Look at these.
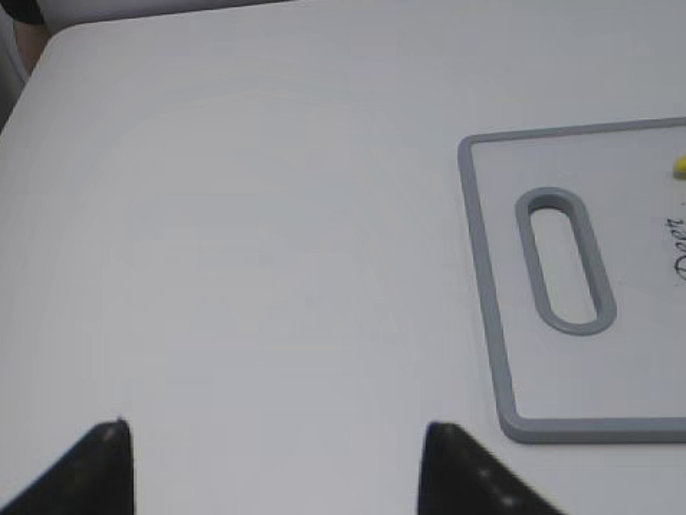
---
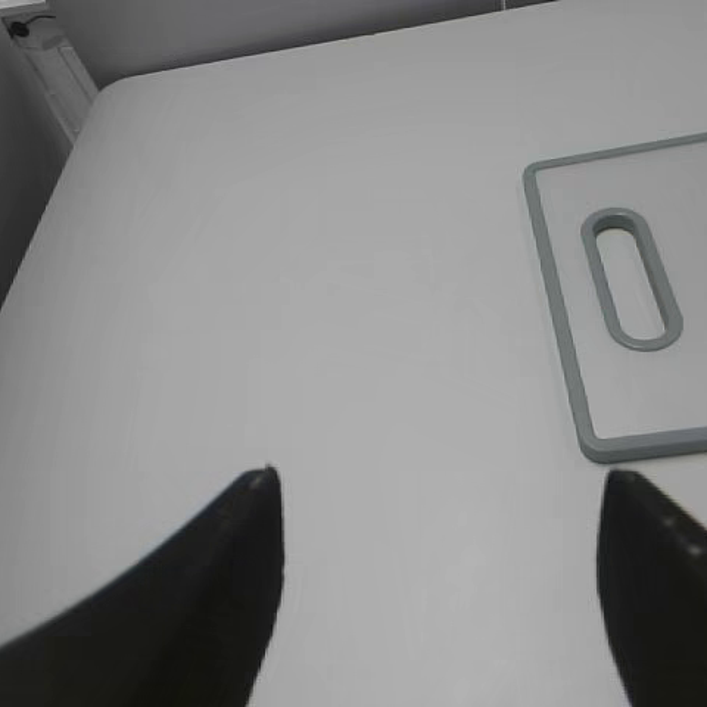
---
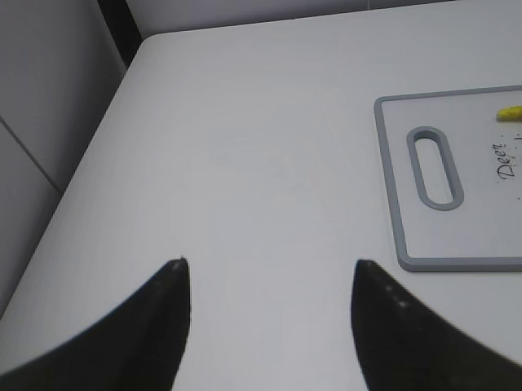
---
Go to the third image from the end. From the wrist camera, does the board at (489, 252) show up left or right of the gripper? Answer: Right.
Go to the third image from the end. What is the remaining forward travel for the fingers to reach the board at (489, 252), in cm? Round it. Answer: Approx. 30 centimeters.
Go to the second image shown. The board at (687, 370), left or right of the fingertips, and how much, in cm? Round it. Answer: Right 13 centimeters.
